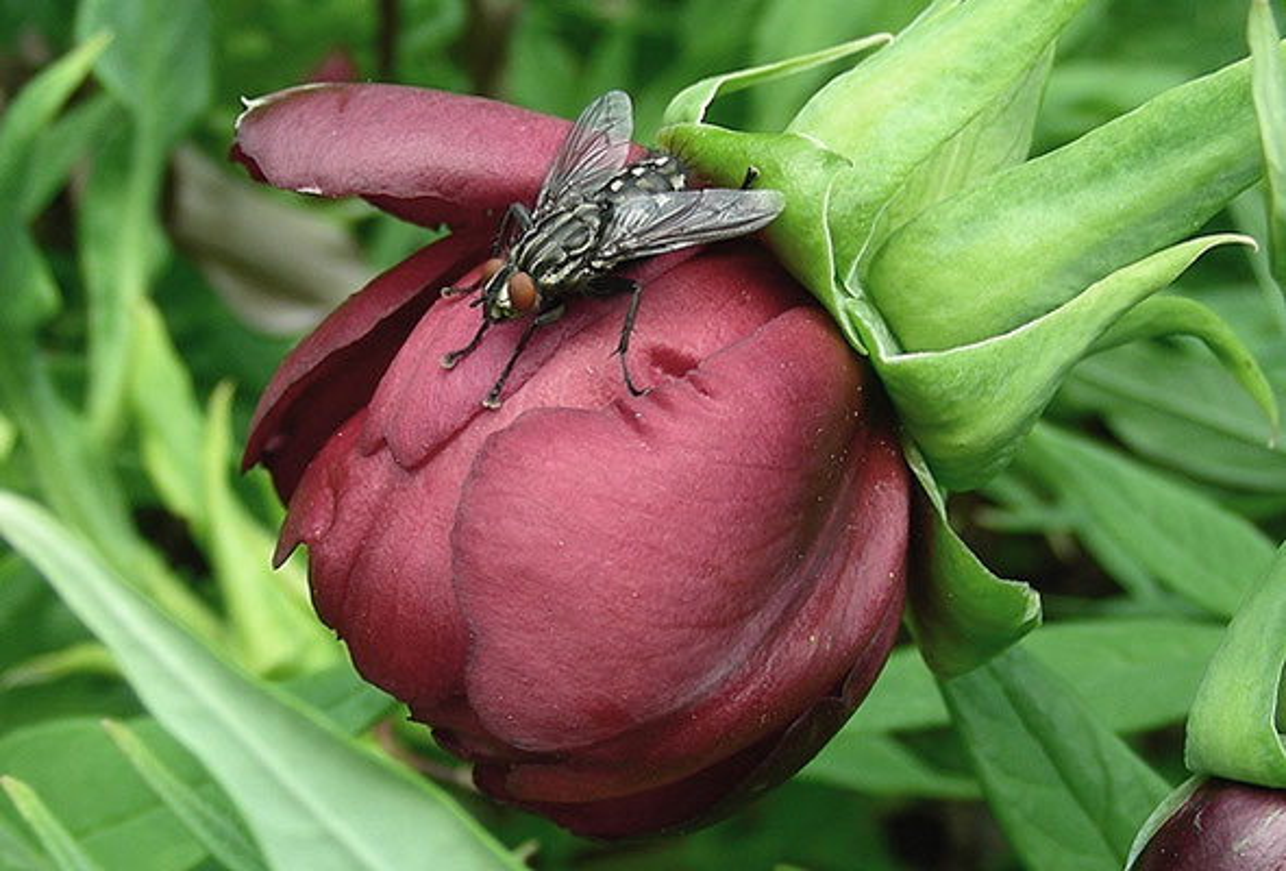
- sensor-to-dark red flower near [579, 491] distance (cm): 14.9
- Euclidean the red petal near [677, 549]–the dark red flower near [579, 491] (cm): 0.6
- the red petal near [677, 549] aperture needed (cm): 2.4
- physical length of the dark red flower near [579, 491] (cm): 4.6
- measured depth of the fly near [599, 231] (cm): 16.2
